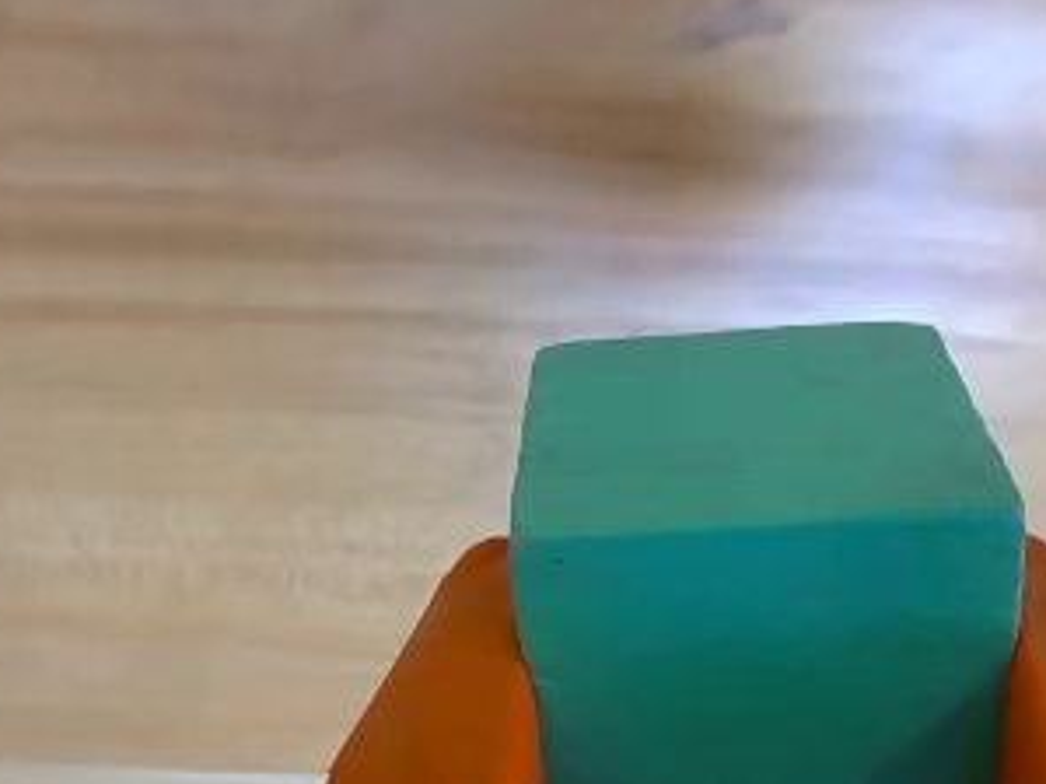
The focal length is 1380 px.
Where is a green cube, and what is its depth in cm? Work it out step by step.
Pixel: (764, 519)
Endpoints: (524, 631), (1020, 600)
Apparent size = sqrt((1020 - 524)**2 + (631 - 600)**2) = 497 px
True size ~ 4.0 cm
Distance = focal length * true size / apparent size = 1380 * 4.0 / 497 = 11.1 cm
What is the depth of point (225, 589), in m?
0.250
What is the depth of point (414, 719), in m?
0.109
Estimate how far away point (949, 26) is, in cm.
20.7
